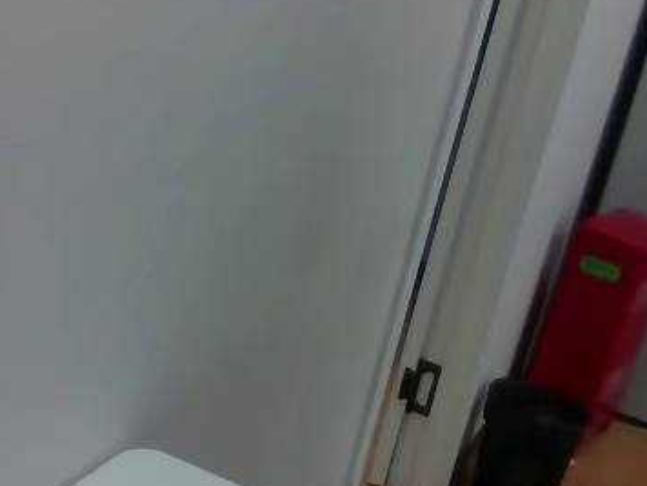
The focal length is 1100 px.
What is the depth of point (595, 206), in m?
2.991
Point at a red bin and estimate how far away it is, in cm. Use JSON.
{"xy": [604, 313], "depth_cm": 267.0}
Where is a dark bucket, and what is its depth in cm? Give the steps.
Position in the image: (527, 446)
Edges: (479, 433), (566, 469)
Span in pixels = sqrt((566 - 479)^2 + (469 - 433)^2) = 94 px
Physical span: about 19.3 cm
Distance = focal length * physical span / span in pixels = 1100 * 19.3 / 94 = 225.9 cm
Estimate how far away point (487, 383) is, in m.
2.493
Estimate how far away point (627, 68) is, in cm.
289.6
